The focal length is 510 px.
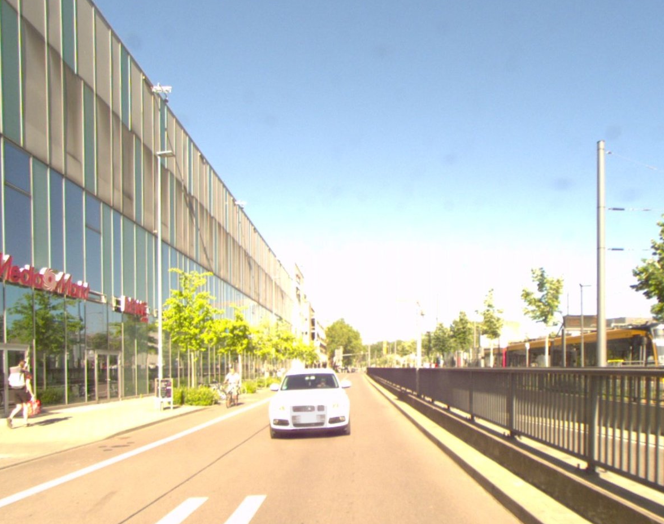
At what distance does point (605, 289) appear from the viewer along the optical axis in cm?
1917

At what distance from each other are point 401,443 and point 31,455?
26.9 ft

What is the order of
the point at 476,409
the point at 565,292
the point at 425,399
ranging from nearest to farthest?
the point at 476,409 < the point at 425,399 < the point at 565,292

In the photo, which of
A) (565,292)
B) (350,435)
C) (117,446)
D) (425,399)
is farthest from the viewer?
(565,292)

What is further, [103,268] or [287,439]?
[103,268]

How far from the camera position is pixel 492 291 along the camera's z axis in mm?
34557

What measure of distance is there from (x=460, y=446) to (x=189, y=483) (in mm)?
4914

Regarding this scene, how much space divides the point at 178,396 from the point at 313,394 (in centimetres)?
1318

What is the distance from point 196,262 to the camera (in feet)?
124

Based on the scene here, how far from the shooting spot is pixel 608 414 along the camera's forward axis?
4185 mm

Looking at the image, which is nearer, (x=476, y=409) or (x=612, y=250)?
(x=476, y=409)

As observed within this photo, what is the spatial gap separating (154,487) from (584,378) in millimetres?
14928

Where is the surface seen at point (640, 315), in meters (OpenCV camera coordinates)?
(26.89, 4.62, 43.48)

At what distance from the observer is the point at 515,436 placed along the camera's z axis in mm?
6645

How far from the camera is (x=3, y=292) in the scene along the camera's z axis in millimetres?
17185

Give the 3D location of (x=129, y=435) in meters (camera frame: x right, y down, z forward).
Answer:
(-5.77, 4.96, 14.32)

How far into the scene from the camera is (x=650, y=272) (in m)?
14.2

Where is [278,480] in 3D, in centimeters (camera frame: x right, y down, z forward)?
(-82, 341, 758)

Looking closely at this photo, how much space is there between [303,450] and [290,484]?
3.20 meters

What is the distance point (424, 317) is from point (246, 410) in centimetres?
917

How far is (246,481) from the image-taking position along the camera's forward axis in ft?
25.0

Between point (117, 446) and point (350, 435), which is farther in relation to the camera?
point (117, 446)

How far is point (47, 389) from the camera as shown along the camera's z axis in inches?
962
